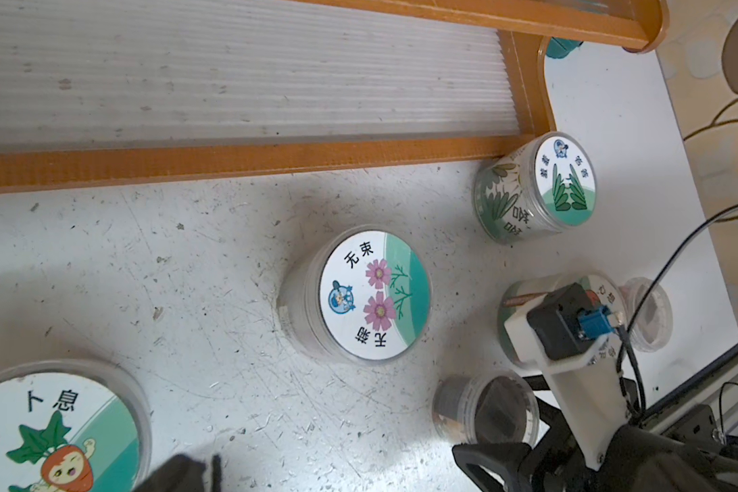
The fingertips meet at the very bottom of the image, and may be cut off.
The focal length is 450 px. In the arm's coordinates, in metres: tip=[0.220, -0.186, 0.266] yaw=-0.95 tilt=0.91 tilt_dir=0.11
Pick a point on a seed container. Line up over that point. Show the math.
Seed container: pixel (488, 407)
Where the gripper would land: (224, 406)
Offset right in the picture ≈ 0.181 m
Offset up in the picture ≈ -0.005 m
Picture right, in the arm's axes = (cos(yaw), sin(yaw)) = (cos(-0.95), sin(-0.95)) = (0.582, -0.813)
Picture up, in the arm's axes = (-sin(yaw), cos(yaw)) = (0.813, 0.582)
Move = offset right × picture right + offset up × picture up = 0.181 × (0.582, -0.813) + (-0.005) × (0.813, 0.582) = (0.101, -0.150) m
Target = tip + move = (0.220, -0.186) + (0.101, -0.150) = (0.321, -0.336) m
Distance to move = √(0.101² + (-0.150)²) = 0.181 m
Already lined up (within 0.02 m)? 0.181 ≥ 0.02, so no
